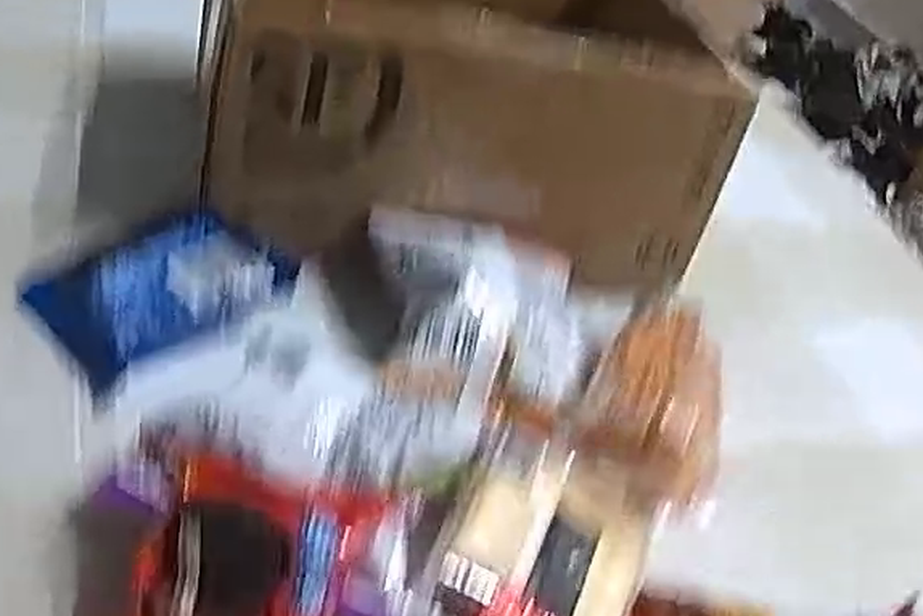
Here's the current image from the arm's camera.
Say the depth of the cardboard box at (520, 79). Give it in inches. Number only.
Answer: 13.7
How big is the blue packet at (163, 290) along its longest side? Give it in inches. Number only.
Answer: 3.2
